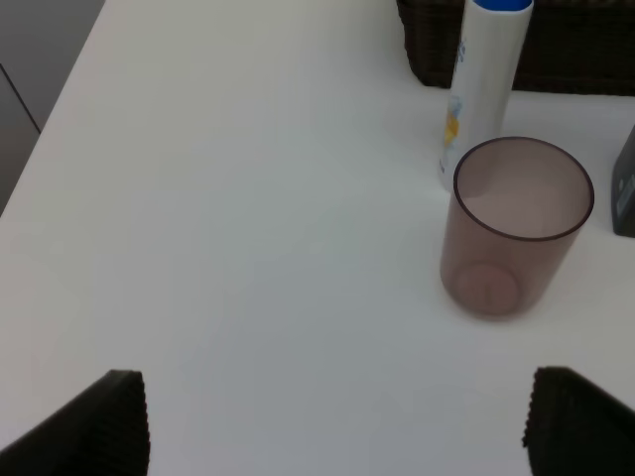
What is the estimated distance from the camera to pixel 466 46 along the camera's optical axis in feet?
1.217

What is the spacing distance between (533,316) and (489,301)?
38 mm

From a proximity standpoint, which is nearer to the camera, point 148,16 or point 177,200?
point 177,200

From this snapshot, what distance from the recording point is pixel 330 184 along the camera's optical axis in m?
0.452

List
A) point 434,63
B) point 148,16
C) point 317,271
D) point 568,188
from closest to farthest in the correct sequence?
point 568,188 < point 317,271 < point 434,63 < point 148,16

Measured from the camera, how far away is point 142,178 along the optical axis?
467 mm

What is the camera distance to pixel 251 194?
1.478ft

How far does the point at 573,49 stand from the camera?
18.06 inches

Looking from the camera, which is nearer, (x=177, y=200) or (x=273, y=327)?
(x=273, y=327)

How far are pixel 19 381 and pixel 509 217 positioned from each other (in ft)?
1.043

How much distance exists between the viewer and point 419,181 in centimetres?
44.9

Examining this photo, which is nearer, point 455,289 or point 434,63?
point 455,289

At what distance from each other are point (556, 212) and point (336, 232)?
14.5 centimetres

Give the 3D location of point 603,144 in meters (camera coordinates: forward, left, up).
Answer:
(0.463, -0.218, 0.069)

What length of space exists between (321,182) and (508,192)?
14.2 centimetres

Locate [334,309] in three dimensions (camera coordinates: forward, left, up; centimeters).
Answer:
(38.9, -1.2, -4.9)

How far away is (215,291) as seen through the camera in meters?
0.403

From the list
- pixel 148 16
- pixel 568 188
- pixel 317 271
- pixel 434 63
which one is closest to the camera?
pixel 568 188

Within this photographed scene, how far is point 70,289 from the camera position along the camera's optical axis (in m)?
0.410

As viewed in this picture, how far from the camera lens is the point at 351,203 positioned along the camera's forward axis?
17.34 inches

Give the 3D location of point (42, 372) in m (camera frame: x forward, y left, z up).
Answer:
(0.376, 0.169, -0.085)

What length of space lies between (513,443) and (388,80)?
1.022 ft

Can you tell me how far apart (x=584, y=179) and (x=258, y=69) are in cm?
30.8
